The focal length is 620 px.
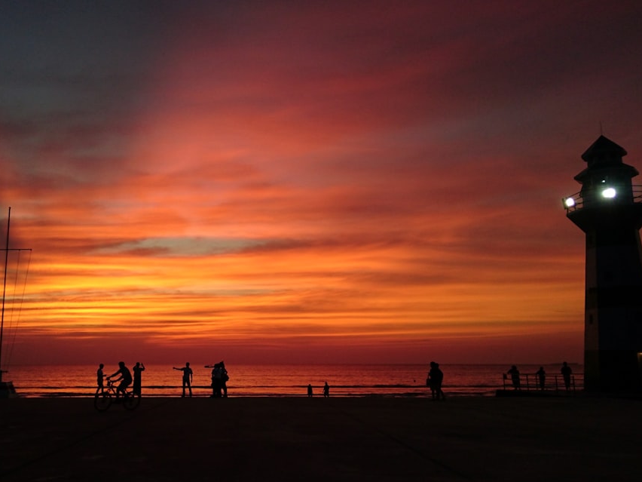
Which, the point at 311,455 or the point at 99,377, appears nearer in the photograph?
the point at 311,455

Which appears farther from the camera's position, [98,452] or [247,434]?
[247,434]

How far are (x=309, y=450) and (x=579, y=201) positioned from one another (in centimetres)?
2961

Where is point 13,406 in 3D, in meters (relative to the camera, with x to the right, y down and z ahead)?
(-12.07, 6.47, 24.15)

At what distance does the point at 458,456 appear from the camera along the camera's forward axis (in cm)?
1112

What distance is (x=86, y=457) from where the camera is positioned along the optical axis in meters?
11.0

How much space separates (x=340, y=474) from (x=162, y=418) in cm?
1139

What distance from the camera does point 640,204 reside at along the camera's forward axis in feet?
113

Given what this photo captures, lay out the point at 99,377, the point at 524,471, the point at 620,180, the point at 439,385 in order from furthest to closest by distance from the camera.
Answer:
the point at 620,180
the point at 439,385
the point at 99,377
the point at 524,471

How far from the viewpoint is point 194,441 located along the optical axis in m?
13.4

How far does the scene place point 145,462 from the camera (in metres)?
10.6

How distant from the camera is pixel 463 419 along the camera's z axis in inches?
754

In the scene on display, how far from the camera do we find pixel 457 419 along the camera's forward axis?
18859 mm

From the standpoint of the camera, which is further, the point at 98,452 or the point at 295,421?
the point at 295,421

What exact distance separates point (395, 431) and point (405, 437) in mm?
1143

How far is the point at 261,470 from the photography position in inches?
383

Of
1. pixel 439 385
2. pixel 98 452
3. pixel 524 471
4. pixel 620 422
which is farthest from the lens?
pixel 439 385

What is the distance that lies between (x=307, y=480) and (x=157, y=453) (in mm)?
3933

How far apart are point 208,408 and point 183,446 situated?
1112 cm

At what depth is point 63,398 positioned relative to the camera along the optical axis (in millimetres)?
29350

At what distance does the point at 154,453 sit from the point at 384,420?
8605 mm

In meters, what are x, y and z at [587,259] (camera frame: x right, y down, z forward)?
(15.68, 1.07, 36.64)

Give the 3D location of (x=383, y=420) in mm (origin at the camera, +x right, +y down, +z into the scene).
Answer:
(1866, 5326, 18412)
